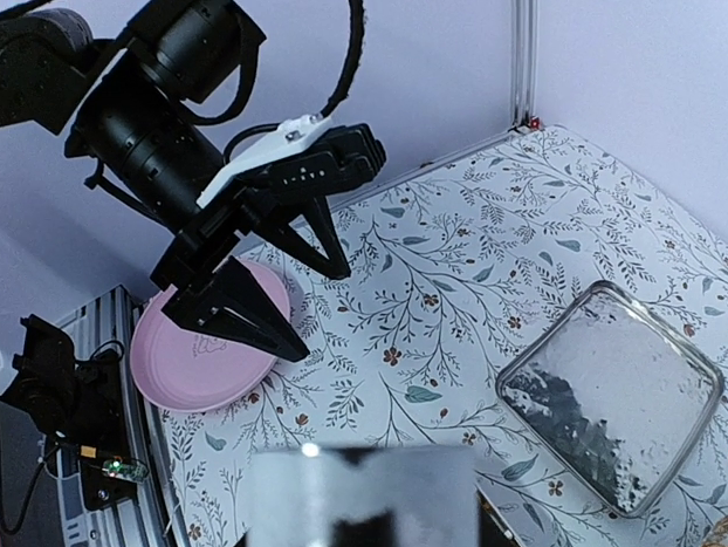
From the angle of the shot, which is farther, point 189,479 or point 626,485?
point 189,479

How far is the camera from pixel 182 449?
0.342m

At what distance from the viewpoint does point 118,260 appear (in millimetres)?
497

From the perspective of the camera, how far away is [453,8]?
0.477m

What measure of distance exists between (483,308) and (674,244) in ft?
0.912

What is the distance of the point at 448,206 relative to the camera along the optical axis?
1.655 feet

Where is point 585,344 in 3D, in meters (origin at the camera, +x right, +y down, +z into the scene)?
(0.214, 0.069, 0.341)

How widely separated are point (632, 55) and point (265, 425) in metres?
0.633

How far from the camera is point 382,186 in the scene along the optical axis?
0.607 meters

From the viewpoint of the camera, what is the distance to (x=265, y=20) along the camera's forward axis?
1.279 ft

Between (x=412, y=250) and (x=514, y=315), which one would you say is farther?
(x=412, y=250)

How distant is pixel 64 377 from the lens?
286 mm

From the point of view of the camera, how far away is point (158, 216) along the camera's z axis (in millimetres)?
214

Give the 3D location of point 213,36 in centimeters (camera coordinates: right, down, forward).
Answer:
(-8.1, -12.7, 17.9)

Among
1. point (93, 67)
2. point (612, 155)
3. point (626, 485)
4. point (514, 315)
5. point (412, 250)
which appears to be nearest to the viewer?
point (93, 67)

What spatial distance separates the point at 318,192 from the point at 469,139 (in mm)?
552

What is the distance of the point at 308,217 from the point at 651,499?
355 millimetres

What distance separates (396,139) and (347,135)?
44.9cm

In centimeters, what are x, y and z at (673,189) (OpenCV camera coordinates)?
(44.0, -11.9, 44.1)

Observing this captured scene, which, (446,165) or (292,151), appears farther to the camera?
(446,165)

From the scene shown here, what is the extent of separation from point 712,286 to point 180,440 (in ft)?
2.014

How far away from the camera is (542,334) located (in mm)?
362

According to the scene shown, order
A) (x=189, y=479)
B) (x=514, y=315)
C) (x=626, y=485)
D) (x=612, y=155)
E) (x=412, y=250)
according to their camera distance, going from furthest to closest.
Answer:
(x=612, y=155) > (x=412, y=250) > (x=514, y=315) > (x=189, y=479) > (x=626, y=485)
